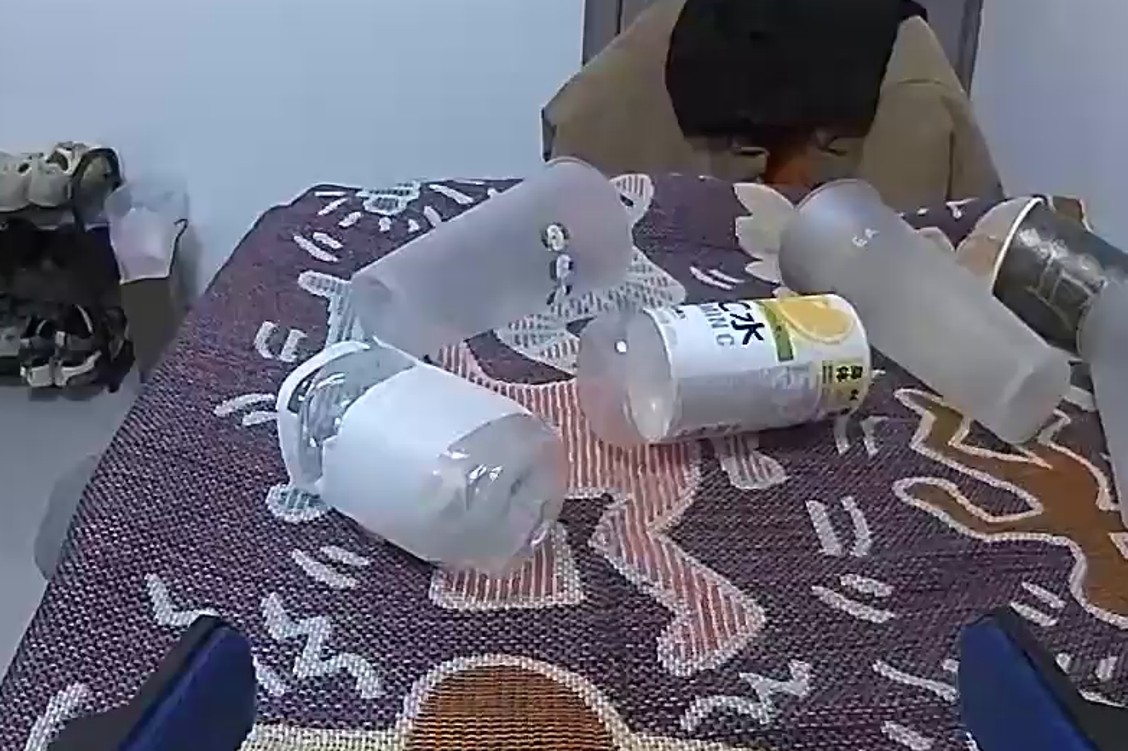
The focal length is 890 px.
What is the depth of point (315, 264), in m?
0.539
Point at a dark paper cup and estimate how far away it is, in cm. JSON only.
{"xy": [1052, 271], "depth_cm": 51.5}
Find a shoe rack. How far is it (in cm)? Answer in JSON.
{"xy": [6, 271], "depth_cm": 160.9}
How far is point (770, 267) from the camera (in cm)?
62.1
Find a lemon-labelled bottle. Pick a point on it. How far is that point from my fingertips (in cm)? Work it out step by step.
Where the fingertips would meet: at (602, 605), depth ~ 13.1 cm
Lemon-labelled bottle: at (734, 365), depth ~ 39.3 cm
Forward = object depth - fingertip depth = 39.3 - 13.1 = 26.2 cm
Right of the fingertips ~ 5.9 cm
Down from the fingertips ~ -3.9 cm
Distance = sqrt(forward**2 + right**2 + down**2) = sqrt(26.2**2 + 5.9**2 + (-3.9)**2) = 27.1 cm
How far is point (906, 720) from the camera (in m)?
0.278
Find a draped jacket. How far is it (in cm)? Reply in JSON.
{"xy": [792, 84], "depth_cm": 106.9}
